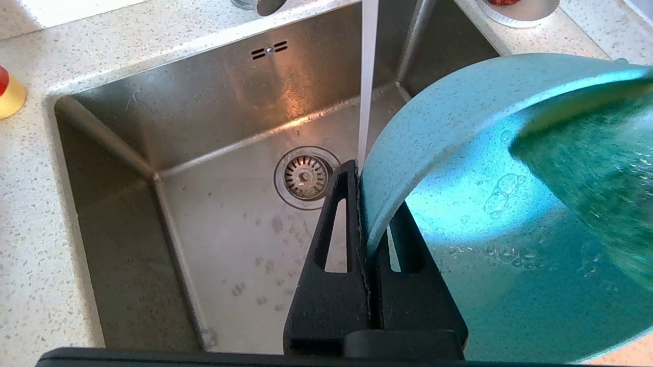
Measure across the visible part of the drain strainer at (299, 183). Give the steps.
Actual span ≈ 11.5 cm
Edge pixels: (291, 205), (315, 147)
Apparent span = √((315 − 291)² + (205 − 147)²) = 63 px
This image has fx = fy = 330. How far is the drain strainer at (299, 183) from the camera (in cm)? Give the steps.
Depth = focal length × actual span ÷ apparent span = 330 × 11.5 ÷ 63 = 60.2 cm
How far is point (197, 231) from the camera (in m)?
0.547
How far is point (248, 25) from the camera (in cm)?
41.5
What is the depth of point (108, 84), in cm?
39.8
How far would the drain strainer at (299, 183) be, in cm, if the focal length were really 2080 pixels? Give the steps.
Depth = focal length × actual span ÷ apparent span = 2080 × 11.5 ÷ 63 = 379.7 cm
